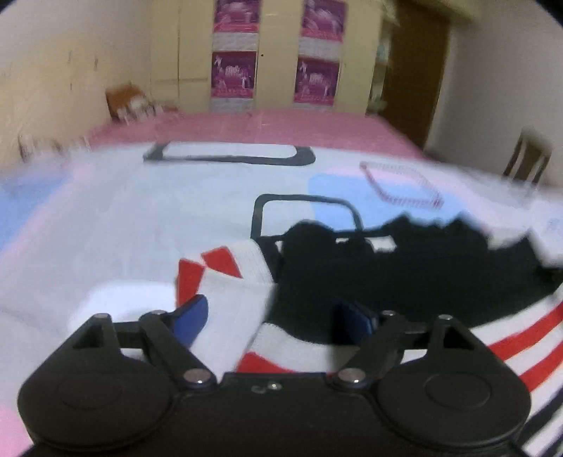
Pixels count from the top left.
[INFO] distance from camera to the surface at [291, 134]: 130.0 centimeters
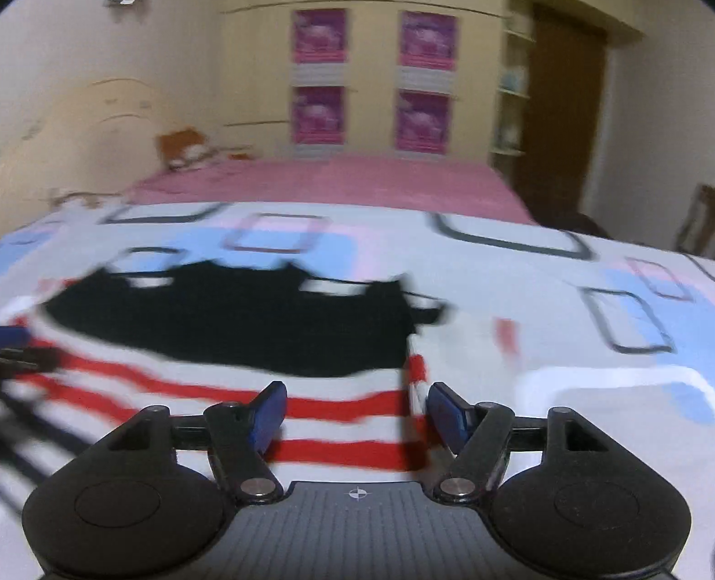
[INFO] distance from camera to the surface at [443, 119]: 218.0 centimeters
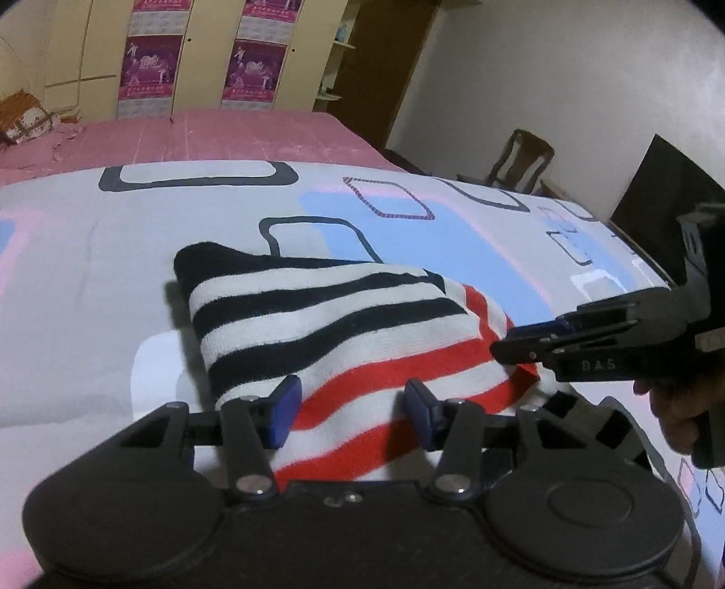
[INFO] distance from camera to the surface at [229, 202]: 33.6 centimeters
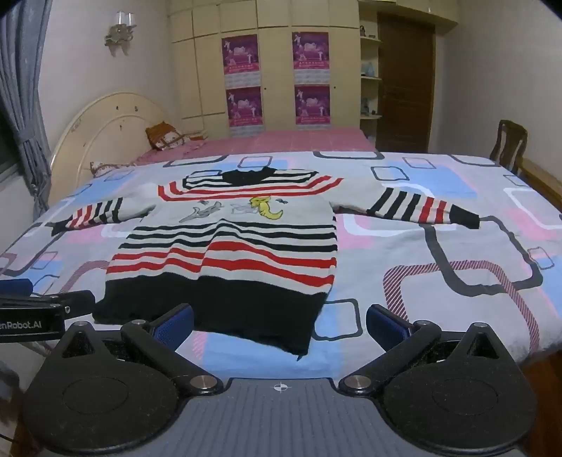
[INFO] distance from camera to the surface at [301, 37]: 212.7 centimeters
